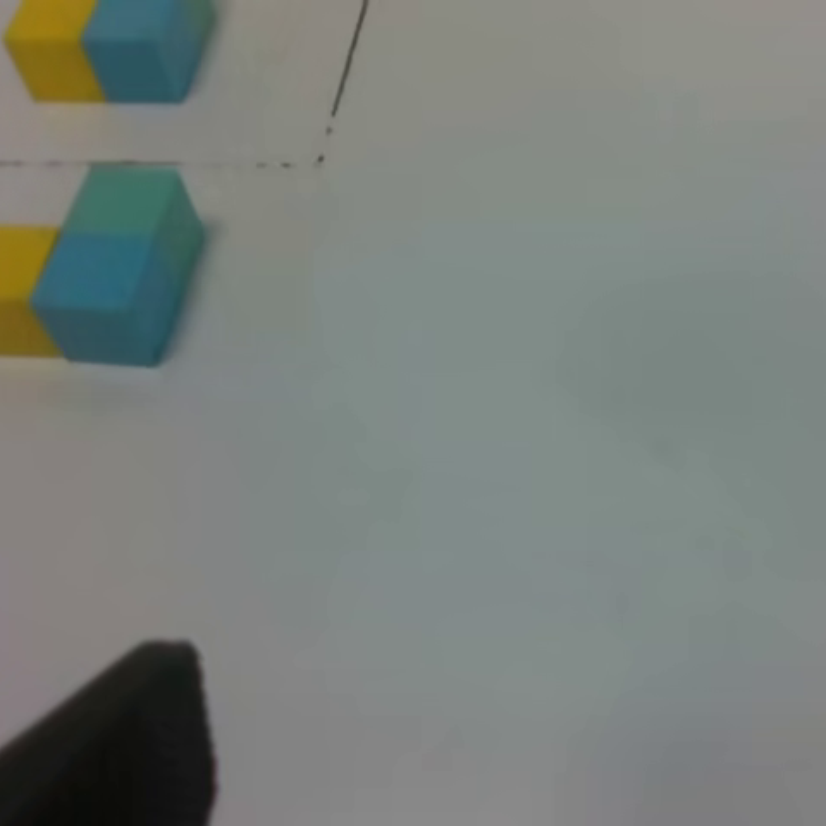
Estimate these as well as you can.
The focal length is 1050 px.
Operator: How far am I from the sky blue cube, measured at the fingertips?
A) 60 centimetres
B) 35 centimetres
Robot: B)
